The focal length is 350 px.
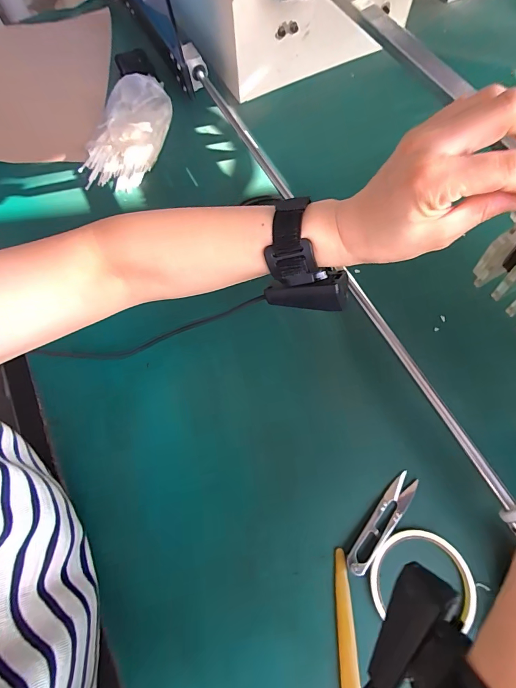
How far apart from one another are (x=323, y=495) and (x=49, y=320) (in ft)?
1.00

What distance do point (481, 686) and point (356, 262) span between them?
239 millimetres

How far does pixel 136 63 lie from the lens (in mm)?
560

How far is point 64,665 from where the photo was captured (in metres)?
0.24

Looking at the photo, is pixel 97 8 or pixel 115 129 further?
pixel 97 8

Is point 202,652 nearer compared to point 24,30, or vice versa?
point 202,652

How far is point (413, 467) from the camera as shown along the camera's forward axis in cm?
35.0

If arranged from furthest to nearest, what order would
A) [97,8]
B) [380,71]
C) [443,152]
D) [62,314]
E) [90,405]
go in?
[97,8]
[380,71]
[90,405]
[62,314]
[443,152]

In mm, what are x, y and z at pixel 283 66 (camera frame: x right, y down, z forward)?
(39, -419, 528)

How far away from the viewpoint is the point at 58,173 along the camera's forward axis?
51.1 centimetres

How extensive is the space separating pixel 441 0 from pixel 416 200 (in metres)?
0.76

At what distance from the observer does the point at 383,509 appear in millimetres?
333

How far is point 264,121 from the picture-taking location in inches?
23.29

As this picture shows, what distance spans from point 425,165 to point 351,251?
7.0 centimetres

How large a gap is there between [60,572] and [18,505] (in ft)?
0.26

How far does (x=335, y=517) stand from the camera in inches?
13.81

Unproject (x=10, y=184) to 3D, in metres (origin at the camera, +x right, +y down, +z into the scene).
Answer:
(-0.358, -0.231, 0.505)

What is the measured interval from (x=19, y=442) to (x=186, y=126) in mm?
492

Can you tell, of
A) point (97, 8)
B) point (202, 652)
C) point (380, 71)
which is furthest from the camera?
point (97, 8)

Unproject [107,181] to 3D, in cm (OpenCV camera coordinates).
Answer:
(-21.6, -23.4, 50.1)

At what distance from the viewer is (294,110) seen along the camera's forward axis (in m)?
0.59

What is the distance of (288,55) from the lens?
0.52 m

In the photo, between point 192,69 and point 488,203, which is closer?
point 488,203
